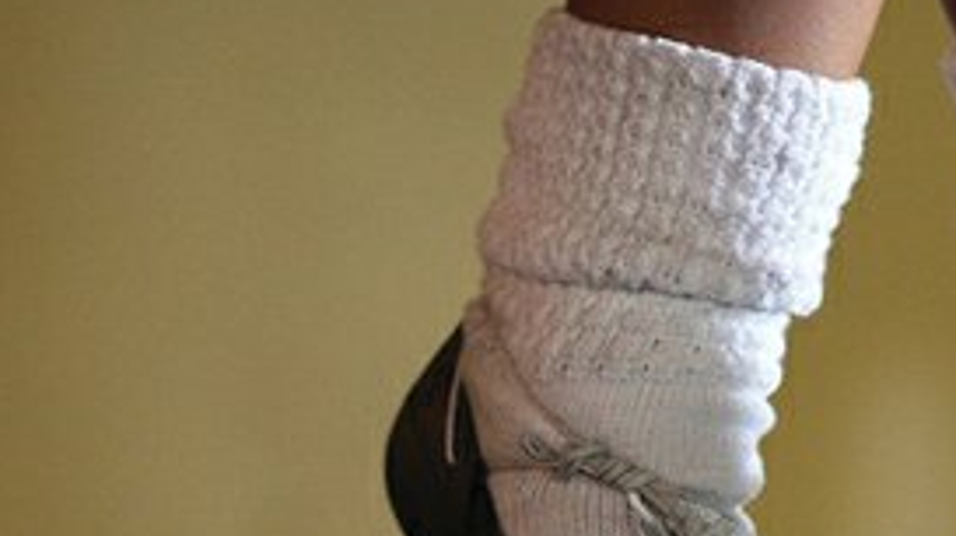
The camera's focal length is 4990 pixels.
Prompt: Report the point-to-point distance between the spot at (712,530) and the ribbed sock cuff at (674,169).
Response: 0.3ft

Prompt: The spot at (674,75) is how far from the camera?
Response: 4.2ft

Prompt: Can you tell how far the ribbed sock cuff at (674,169) is from the camera?
Response: 4.2ft

